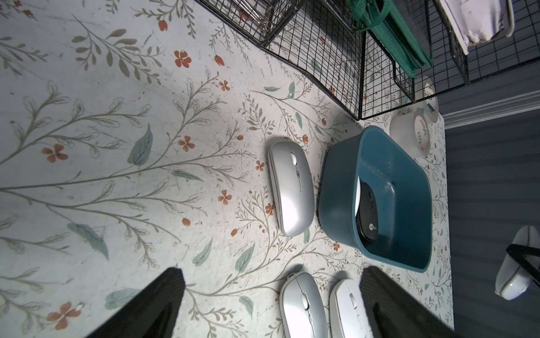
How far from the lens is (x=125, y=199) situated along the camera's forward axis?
0.497 feet

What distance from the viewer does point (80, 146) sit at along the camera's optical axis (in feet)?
0.46

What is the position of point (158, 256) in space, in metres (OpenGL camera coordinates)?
(-0.094, -0.070, -0.160)

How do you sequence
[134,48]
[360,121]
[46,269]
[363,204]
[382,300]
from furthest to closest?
[360,121], [363,204], [134,48], [46,269], [382,300]

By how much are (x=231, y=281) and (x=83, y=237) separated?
127 mm

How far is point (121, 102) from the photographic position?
0.513ft

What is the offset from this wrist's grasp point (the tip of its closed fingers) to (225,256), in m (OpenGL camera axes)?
(-0.045, -0.032, -0.097)

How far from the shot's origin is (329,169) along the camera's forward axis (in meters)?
0.27

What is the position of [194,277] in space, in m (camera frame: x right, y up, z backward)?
(-0.069, -0.093, -0.174)

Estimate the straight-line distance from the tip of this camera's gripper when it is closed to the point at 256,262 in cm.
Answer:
12.7

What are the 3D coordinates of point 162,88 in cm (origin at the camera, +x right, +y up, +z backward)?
(-9.9, 6.9, -17.4)

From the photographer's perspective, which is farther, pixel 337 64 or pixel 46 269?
pixel 337 64

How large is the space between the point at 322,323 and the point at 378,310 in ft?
0.61

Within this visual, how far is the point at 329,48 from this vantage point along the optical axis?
0.33m

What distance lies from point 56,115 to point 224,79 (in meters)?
0.14

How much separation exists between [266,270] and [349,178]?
0.14m

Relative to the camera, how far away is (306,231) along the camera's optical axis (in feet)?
0.85

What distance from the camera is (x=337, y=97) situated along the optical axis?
1.074 ft

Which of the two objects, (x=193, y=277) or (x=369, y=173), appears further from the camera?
(x=369, y=173)

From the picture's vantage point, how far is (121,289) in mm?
145

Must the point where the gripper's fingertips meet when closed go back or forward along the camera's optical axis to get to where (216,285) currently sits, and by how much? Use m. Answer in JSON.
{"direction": "forward", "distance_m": 0.089}

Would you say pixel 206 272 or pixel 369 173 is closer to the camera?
pixel 206 272

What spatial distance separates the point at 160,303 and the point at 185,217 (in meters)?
0.10

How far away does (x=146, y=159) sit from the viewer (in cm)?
16.2

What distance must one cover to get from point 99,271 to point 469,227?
91.7cm

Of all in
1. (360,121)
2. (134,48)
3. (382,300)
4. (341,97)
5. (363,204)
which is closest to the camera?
(382,300)

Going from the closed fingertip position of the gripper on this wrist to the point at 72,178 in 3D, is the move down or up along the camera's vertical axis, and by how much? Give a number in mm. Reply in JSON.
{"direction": "up", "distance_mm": 44}
